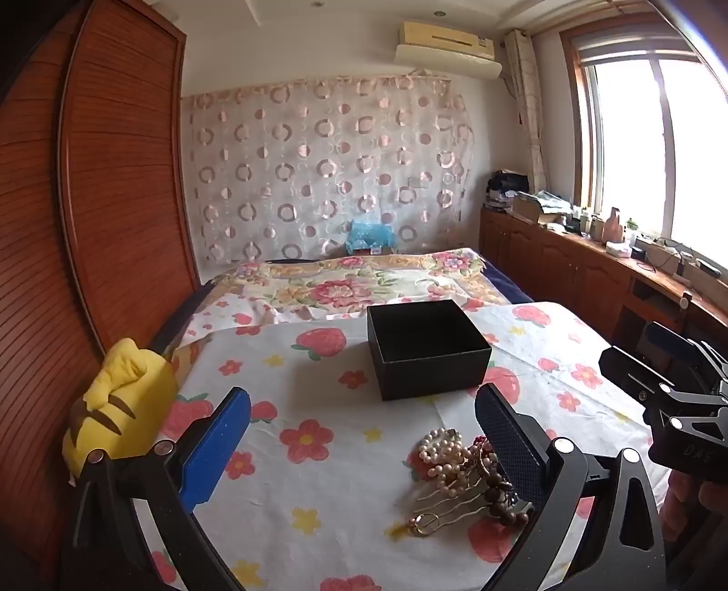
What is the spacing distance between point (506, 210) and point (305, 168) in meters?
1.570

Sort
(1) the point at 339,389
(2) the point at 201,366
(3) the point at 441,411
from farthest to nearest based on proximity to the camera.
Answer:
(2) the point at 201,366 > (1) the point at 339,389 > (3) the point at 441,411

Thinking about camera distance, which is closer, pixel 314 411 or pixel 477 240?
pixel 314 411

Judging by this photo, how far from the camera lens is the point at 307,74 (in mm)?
1541

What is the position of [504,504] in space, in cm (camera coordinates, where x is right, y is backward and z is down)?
(11.3, -16.4, 15.7)

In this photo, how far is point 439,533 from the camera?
0.165 meters

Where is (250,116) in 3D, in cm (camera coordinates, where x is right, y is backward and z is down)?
(-86.0, -162.1, -146.0)

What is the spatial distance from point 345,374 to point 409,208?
2.023m

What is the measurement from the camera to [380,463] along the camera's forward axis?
23.4cm

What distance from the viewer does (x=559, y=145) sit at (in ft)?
4.783

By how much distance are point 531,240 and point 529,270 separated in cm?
20.8

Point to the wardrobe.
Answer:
[91, 204]

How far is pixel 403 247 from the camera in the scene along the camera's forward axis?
224.6 cm

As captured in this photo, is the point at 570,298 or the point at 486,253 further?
the point at 486,253

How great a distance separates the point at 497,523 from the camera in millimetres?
163

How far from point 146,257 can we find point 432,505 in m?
1.132

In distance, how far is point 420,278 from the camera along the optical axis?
4.360 ft

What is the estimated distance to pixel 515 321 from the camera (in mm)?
443
